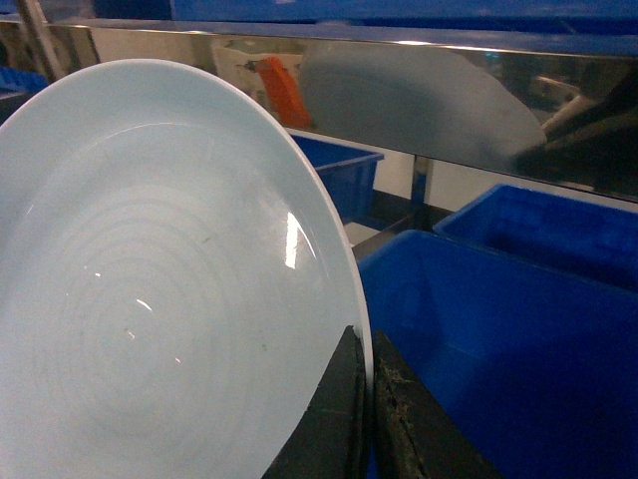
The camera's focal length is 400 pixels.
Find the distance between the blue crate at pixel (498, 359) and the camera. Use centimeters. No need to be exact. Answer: 56
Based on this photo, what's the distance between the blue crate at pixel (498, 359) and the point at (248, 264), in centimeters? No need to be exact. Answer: 54
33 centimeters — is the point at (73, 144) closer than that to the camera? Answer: Yes
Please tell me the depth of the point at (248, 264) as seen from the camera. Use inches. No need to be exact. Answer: 5
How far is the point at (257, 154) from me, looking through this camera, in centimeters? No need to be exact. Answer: 11
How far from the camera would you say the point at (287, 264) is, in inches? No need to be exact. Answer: 4
